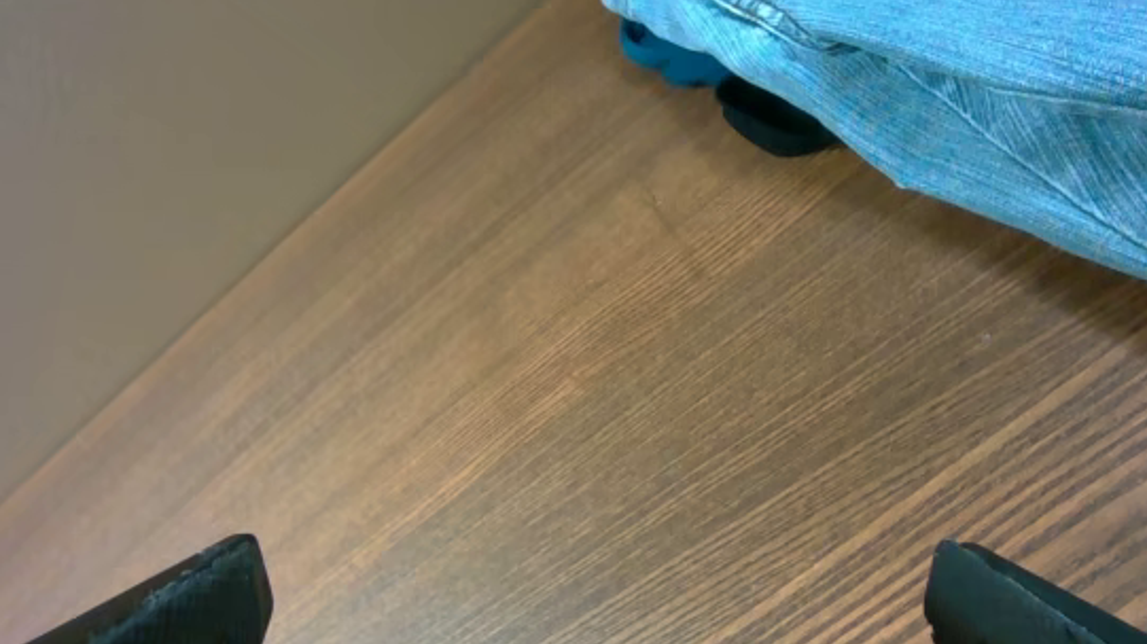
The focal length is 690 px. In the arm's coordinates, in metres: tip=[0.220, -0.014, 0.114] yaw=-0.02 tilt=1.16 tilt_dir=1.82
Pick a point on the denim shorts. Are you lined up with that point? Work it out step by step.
Denim shorts: pixel (1001, 68)
Where the gripper would land, going straight down: below the image
Gap right in the image ≈ 0.084 m
Gap up in the image ≈ 0.139 m
Image right, in the arm's axes = (cos(yaw), sin(yaw)) = (cos(-0.02), sin(-0.02)) = (1.000, -0.020)
Image up, in the arm's axes = (-sin(yaw), cos(yaw)) = (0.020, 1.000)
Move = gap right · image right + gap up · image up = 0.084 · (1.000, -0.020) + 0.139 · (0.020, 1.000) = (0.087, 0.137) m
Goal = tip + move = (0.220, -0.014) + (0.087, 0.137) = (0.307, 0.123) m
Distance to move = √(0.087² + 0.137²) = 0.162 m
Lined up (within 0.02 m)? 0.162 ≥ 0.02, so no
